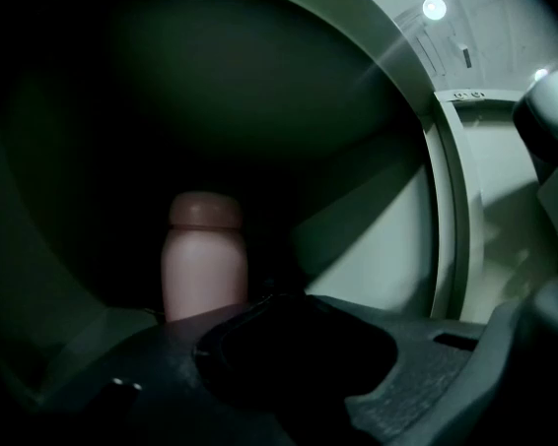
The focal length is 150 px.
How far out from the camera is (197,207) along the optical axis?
0.104m

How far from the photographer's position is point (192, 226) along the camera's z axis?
0.102m

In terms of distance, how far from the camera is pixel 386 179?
14.6 centimetres

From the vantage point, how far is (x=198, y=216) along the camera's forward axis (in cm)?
10.3

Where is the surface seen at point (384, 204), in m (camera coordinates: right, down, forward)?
(0.121, -0.022, 0.146)

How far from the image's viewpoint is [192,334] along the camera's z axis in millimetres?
54

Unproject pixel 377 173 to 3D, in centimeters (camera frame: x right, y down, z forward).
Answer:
(12.1, -6.2, 15.8)

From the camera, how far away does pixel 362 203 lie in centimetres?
17.5

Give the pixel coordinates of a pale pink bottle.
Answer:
(202,259)

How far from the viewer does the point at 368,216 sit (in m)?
0.165

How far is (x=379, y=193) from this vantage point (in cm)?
15.4
